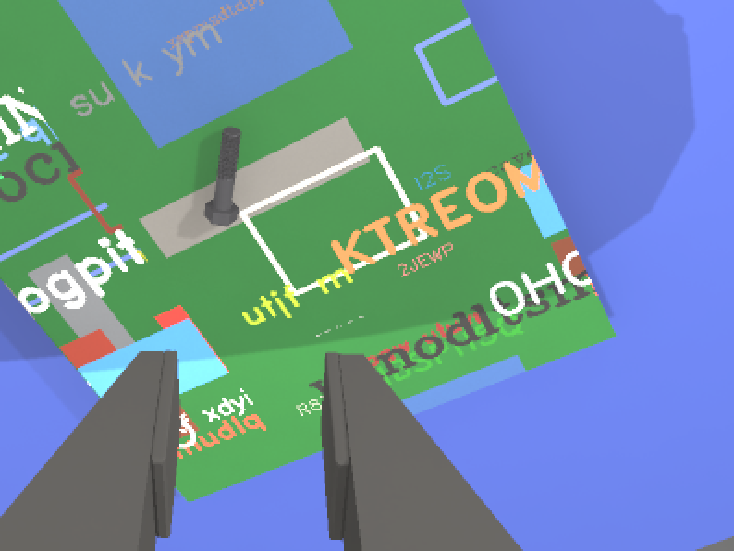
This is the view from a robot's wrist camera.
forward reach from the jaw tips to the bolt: 94 millimeters
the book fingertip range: 107 millimeters
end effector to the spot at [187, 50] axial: 101 millimeters
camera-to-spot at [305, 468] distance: 318 millimeters
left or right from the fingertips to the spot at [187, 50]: left
